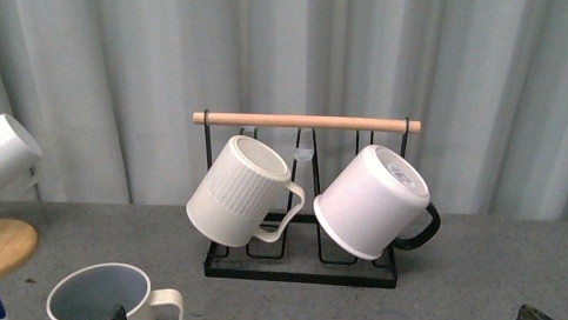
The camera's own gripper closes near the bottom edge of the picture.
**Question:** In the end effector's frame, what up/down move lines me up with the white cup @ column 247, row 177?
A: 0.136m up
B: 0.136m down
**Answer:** B

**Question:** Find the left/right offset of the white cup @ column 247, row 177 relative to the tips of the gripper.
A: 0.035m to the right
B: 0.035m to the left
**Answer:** B

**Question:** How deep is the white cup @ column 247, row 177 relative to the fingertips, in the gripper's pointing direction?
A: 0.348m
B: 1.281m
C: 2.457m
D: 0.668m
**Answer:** A

